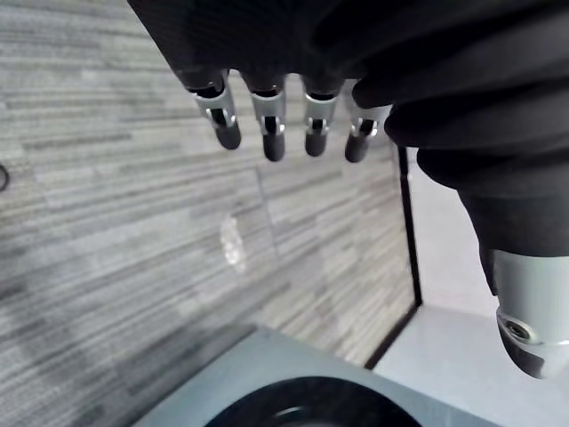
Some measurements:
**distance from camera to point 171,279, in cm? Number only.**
63.2

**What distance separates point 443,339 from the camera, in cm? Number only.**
135.6

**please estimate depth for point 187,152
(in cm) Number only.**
65.7

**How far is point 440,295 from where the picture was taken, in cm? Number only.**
157.7

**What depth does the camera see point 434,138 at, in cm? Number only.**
6.2

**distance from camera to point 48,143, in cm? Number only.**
48.3

